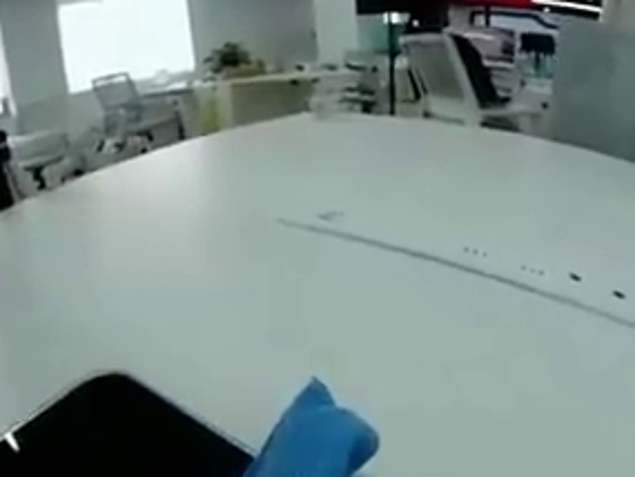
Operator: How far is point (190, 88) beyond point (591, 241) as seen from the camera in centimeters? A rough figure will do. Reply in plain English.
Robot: Point (190, 88) sits 360 centimeters further back.
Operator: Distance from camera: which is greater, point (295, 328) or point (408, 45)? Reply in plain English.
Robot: Point (408, 45) is more distant.
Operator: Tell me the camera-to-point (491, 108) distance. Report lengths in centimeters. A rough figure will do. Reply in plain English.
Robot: 189 centimeters or so.
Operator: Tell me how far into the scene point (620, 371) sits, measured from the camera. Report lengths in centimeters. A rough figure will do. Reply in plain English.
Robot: Roughly 20 centimeters from the viewpoint.
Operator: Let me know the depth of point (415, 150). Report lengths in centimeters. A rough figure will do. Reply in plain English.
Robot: Depth: 65 centimeters.
